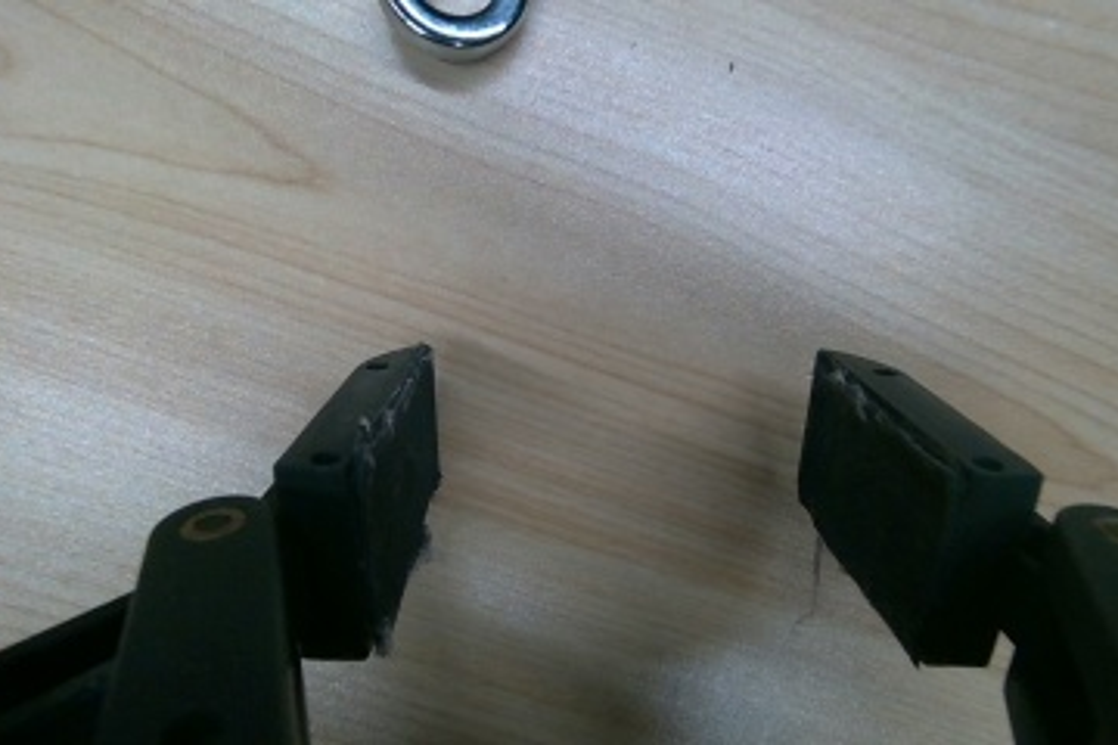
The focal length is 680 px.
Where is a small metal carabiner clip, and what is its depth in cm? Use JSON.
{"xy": [458, 38], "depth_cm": 10.3}
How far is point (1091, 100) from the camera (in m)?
0.115
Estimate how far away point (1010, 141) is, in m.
0.114
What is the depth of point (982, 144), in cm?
11.4
